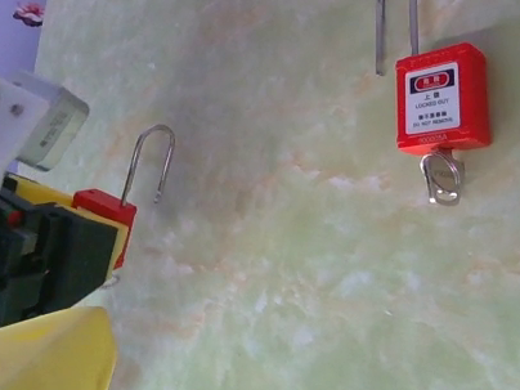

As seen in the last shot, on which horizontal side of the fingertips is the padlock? Right
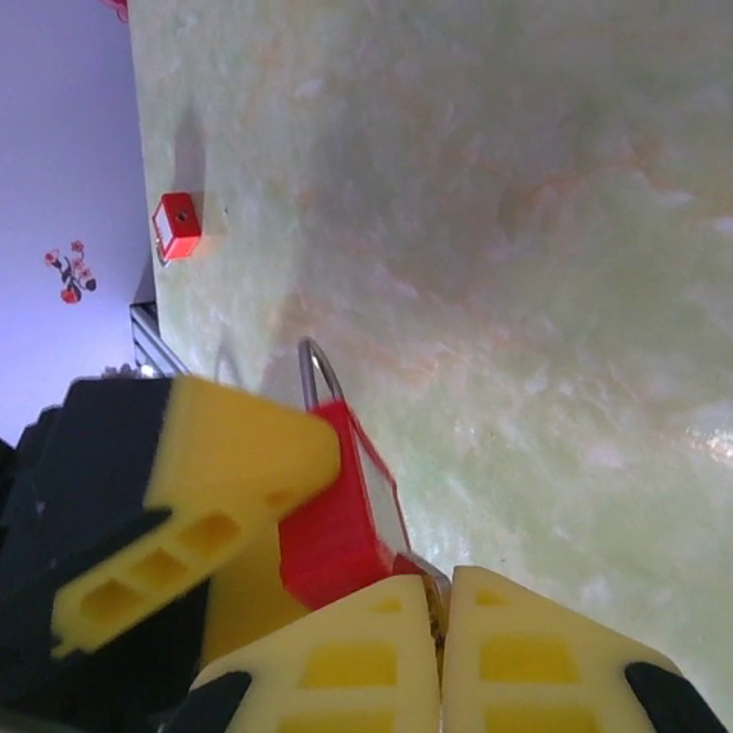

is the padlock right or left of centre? Left
